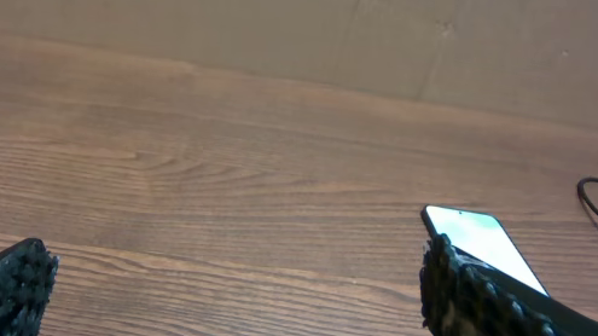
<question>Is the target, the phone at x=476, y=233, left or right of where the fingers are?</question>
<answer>right</answer>
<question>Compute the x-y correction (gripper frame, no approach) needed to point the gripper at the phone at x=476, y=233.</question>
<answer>0.218 m to the right / 0.181 m down</answer>
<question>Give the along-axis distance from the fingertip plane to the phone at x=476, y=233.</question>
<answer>about 0.209 m</answer>
